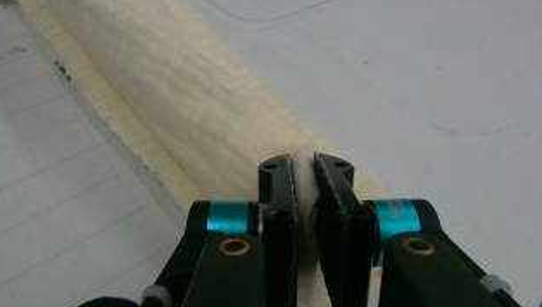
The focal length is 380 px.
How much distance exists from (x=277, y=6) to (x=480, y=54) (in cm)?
12.7

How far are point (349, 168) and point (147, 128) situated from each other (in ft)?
0.329

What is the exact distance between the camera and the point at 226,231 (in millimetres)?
79

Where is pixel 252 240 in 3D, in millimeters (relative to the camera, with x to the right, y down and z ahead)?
(-3, 16, 68)

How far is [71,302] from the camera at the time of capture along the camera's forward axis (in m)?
0.116

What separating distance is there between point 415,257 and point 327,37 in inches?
7.20

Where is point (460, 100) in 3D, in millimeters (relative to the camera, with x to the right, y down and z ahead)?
(98, -27, 197)

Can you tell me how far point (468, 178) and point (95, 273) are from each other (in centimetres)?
15.3

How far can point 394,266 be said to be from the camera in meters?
0.065

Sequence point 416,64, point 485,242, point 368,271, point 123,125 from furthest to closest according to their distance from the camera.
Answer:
1. point 416,64
2. point 123,125
3. point 485,242
4. point 368,271

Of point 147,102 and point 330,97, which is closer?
point 147,102

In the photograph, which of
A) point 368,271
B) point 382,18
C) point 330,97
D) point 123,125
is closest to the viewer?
point 368,271

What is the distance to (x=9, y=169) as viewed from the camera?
0.147m

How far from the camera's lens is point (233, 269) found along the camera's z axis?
2.41 inches

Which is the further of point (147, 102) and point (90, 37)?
point (90, 37)

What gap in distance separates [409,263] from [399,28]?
20.7cm

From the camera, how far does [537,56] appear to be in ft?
0.756

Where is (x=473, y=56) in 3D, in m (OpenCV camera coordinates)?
(0.119, -0.057, 0.225)

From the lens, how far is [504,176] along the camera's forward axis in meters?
0.166

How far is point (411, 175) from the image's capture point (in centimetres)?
16.2

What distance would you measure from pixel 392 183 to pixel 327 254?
0.085m

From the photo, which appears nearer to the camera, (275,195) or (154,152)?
(275,195)

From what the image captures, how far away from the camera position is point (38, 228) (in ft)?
0.432
